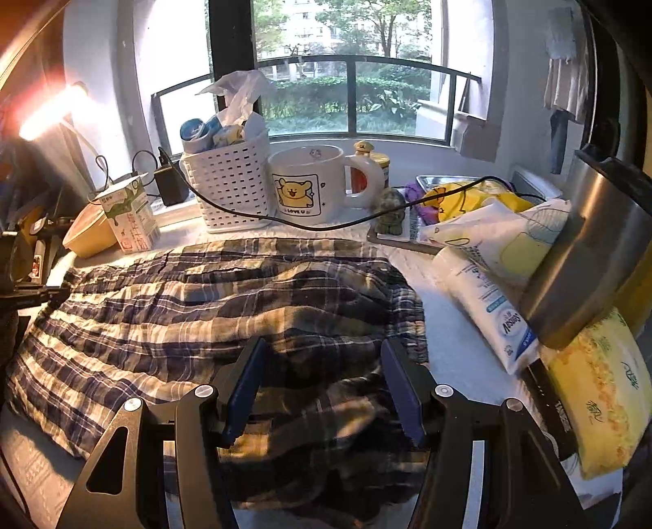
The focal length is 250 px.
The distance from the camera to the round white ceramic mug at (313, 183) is 27.3 cm.
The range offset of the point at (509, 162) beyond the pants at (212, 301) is 126.5 cm.
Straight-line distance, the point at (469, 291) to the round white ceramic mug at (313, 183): 19.9 cm.
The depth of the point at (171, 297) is 17.6 cm.
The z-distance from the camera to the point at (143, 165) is 150.0 cm.
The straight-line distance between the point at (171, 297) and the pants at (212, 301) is 4.7 cm.
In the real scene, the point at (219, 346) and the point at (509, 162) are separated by 222.3 cm, point to point.
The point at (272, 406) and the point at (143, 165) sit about 223.7 cm from each other.
